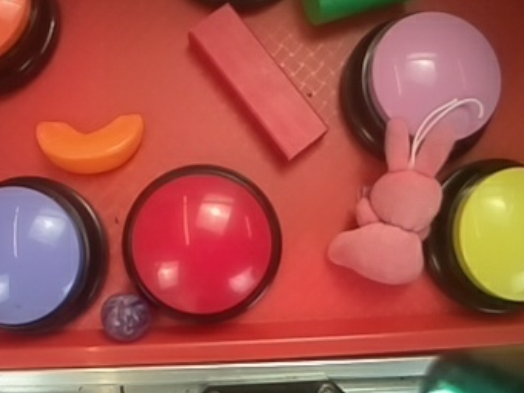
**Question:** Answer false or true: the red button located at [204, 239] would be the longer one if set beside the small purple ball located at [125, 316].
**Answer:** true

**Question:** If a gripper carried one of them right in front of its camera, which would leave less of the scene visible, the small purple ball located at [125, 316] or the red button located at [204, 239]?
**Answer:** the red button

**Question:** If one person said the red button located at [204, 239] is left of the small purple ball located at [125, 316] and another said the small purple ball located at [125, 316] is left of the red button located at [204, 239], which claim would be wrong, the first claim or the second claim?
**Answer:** the first claim

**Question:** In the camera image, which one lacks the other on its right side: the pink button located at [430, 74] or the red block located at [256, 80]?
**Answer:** the pink button

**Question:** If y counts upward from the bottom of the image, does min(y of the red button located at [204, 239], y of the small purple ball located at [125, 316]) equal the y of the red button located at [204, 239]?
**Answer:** no

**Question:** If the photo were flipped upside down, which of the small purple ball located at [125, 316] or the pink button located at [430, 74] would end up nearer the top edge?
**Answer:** the small purple ball

